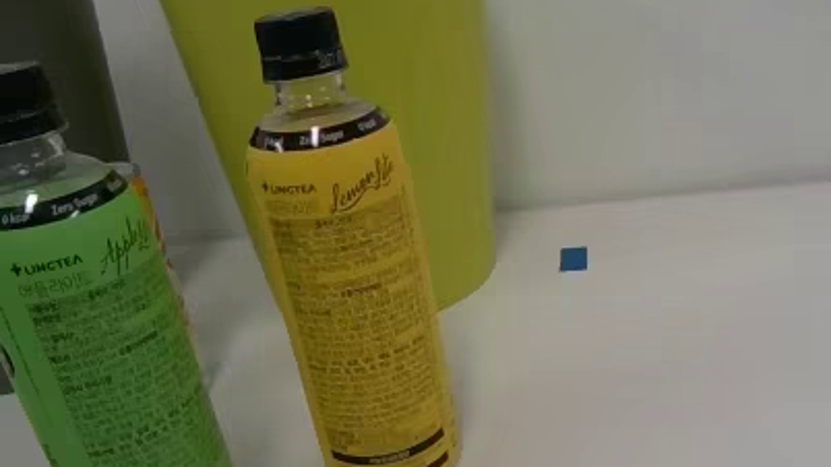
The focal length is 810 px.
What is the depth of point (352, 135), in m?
0.295
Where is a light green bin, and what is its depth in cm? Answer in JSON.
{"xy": [416, 69], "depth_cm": 44.7}
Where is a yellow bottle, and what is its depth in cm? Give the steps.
Location: (352, 296)
Endpoints: (275, 273), (422, 237)
Span in pixels = sqrt((422 - 275)**2 + (273 - 237)**2) = 151 px
Real span ~ 6.0 cm
Depth = focal length * real span / span in pixels = 810 * 6.0 / 151 = 32.2 cm
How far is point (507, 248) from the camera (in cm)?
60.1
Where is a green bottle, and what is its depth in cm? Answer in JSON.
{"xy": [112, 360], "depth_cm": 28.1}
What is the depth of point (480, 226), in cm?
53.9
